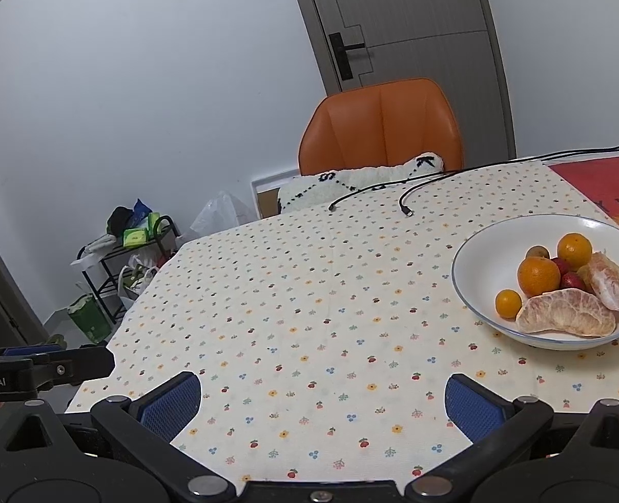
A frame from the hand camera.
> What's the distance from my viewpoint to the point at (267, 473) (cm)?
24.7 centimetres, roughly.
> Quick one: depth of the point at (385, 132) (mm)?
It's 1047 millimetres away.
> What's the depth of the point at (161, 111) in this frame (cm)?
Looks like 179.4 centimetres.
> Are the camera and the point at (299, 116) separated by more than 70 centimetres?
yes
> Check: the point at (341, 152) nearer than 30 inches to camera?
no
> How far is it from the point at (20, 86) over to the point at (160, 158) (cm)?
About 114.9 centimetres, straight-line.
